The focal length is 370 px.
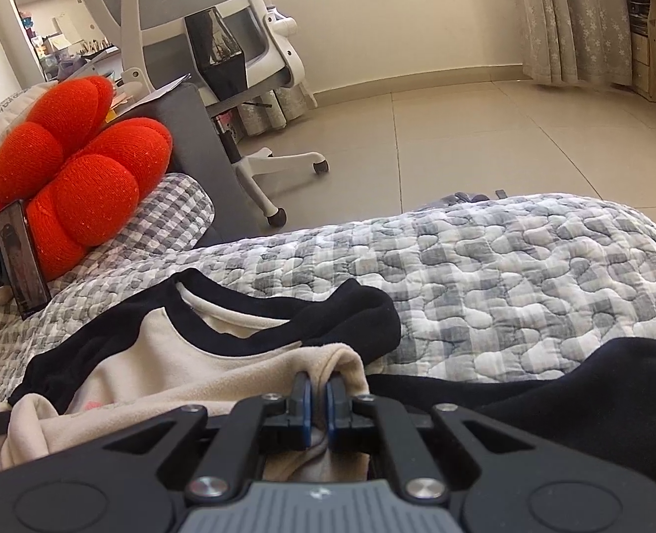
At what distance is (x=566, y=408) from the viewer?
116mm

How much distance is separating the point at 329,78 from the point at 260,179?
3.067 feet

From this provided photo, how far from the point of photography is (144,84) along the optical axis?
0.78 metres

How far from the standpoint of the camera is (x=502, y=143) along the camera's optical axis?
1.19 meters

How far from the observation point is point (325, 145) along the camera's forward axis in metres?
1.54

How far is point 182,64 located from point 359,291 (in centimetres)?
89.6

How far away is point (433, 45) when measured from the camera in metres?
1.72

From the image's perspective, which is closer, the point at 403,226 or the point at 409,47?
the point at 403,226

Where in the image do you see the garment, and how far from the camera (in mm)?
(612,434), 98 mm

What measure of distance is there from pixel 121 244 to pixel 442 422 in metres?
0.55

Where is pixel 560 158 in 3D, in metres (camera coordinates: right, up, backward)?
(0.788, 0.379, -1.034)

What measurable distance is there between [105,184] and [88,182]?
27mm

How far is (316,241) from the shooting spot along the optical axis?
0.31 meters

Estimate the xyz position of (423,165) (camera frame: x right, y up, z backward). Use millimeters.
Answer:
(326, 345, -1198)

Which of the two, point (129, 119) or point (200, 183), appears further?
point (200, 183)

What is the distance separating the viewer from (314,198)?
1208mm

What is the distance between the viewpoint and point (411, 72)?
1848mm

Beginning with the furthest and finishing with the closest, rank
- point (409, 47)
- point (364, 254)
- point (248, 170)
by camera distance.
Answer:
point (409, 47) > point (248, 170) > point (364, 254)
